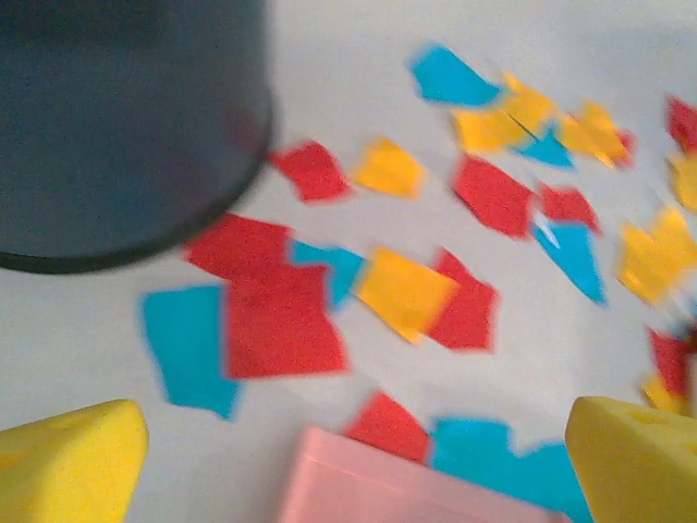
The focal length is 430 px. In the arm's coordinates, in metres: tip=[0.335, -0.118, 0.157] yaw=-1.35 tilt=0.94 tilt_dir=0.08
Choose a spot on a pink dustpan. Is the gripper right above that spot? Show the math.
Pink dustpan: at (344, 482)
Spot straight below the gripper: (304, 455)
Error right in the image: about 0.021 m
Error up in the image: about -0.012 m
Image right, in the arm's axes = (cos(yaw), sin(yaw)) = (cos(-1.35), sin(-1.35)) = (0.219, -0.976)
Image up, in the arm's axes = (-sin(yaw), cos(yaw)) = (0.976, 0.219)
Move = error right * image right + error up * image up = 0.021 * (0.219, -0.976) + (-0.012) * (0.976, 0.219) = (-0.007, -0.023) m
New position = tip + move = (0.335, -0.118) + (-0.007, -0.023) = (0.328, -0.141) m
Distance to move = sqrt((-0.007)^2 + (-0.023)^2) = 0.024 m
Lined up (within 0.02 m)? 0.024 >= 0.02, so no
